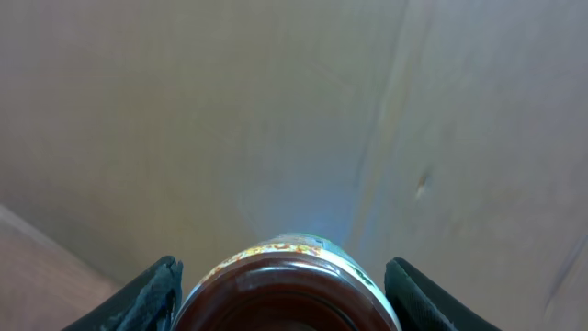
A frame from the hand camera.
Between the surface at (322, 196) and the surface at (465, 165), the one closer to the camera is the surface at (465, 165).
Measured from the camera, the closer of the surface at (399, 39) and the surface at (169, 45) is the surface at (399, 39).
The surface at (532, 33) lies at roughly 16cm from the camera.
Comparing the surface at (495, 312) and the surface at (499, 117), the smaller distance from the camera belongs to the surface at (499, 117).
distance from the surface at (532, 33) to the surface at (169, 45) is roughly 26cm
